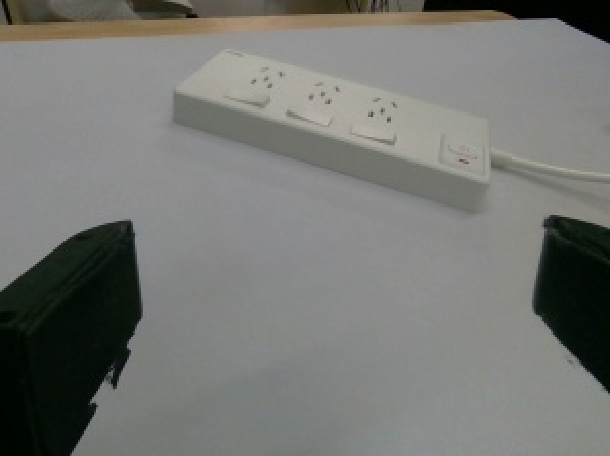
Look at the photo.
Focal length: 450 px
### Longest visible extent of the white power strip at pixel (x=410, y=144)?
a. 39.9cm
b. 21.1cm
b. 21.1cm

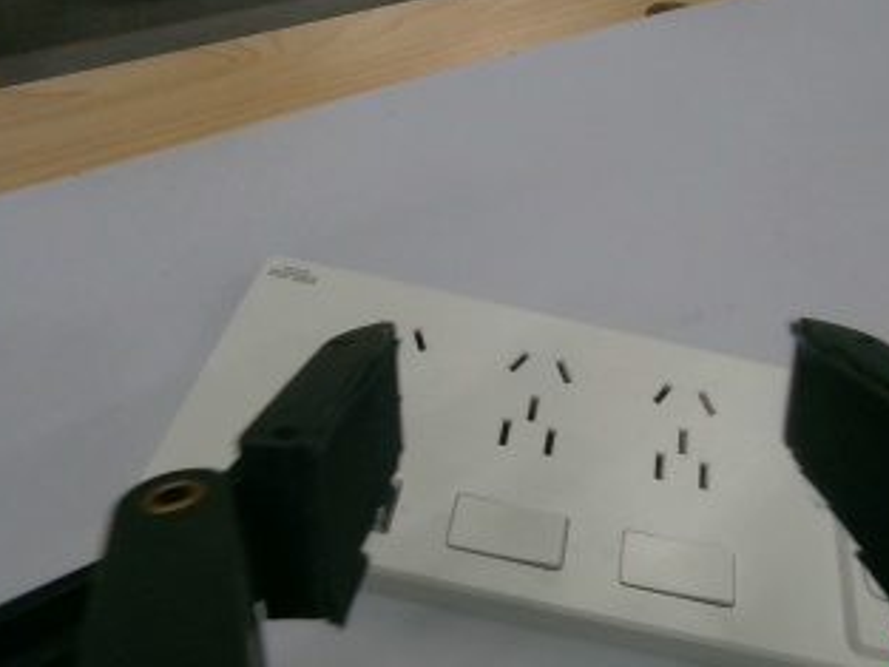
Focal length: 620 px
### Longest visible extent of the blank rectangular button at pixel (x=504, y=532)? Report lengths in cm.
2.9cm.

